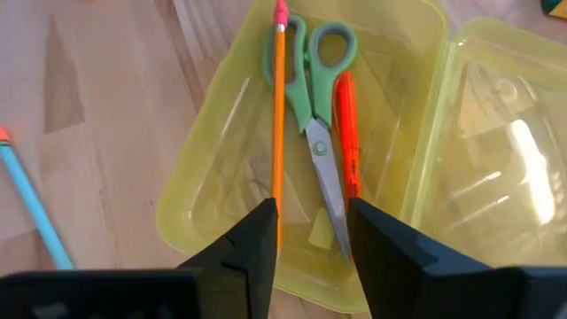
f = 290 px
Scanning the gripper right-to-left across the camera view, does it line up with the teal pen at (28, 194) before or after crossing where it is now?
after
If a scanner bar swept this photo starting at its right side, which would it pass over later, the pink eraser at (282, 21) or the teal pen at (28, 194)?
the teal pen
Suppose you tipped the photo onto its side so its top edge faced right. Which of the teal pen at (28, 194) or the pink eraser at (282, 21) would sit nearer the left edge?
the teal pen
